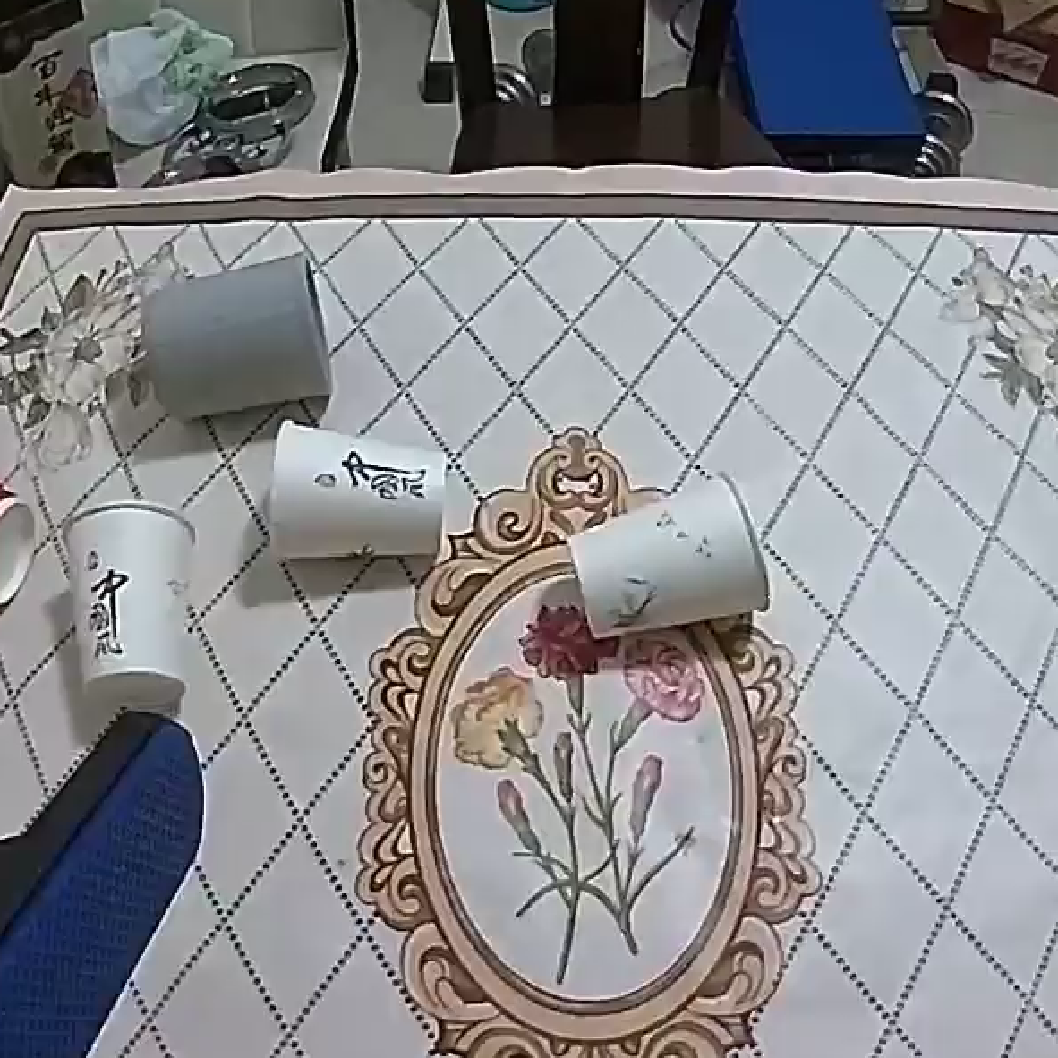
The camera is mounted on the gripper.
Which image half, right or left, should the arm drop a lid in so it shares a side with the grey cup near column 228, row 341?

left

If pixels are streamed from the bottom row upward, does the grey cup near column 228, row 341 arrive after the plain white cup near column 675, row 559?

yes

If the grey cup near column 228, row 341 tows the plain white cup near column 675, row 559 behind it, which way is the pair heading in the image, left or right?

left

